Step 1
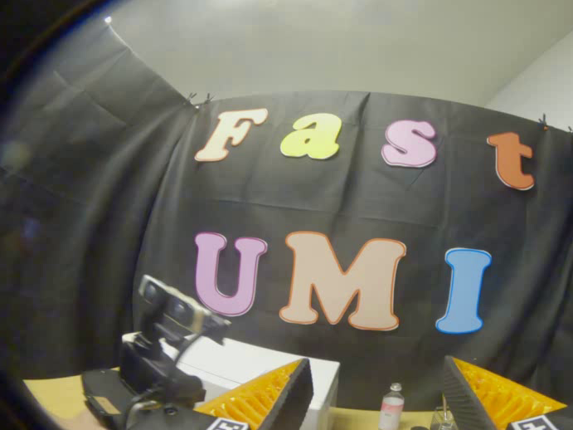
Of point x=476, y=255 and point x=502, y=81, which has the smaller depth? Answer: Should be point x=476, y=255.
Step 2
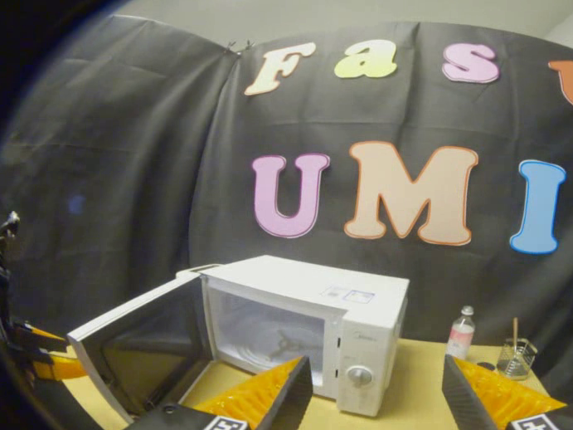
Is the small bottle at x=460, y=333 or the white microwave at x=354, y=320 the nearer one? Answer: The white microwave, it seems.
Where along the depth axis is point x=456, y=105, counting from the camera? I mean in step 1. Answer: Maybe 84.8 cm.
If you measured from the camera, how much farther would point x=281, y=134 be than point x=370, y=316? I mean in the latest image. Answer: Looks like 53.6 cm.
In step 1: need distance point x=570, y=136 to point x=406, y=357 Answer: That's roughly 126.9 cm.
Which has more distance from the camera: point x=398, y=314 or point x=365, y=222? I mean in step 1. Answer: That's point x=365, y=222.
